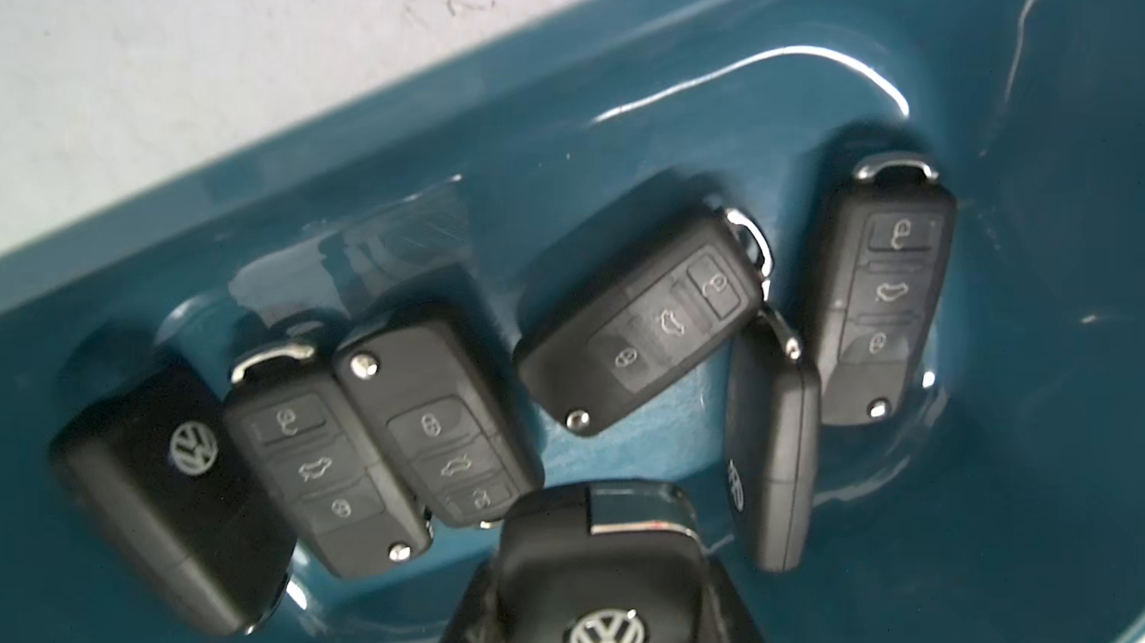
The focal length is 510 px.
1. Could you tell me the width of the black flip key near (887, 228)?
That'd be about 3.0 centimeters.
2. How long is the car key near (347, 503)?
Looks like 6.2 centimeters.
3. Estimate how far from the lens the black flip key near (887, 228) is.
It's 11.2 centimeters away.
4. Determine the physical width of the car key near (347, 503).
Somewhere near 2.9 centimeters.
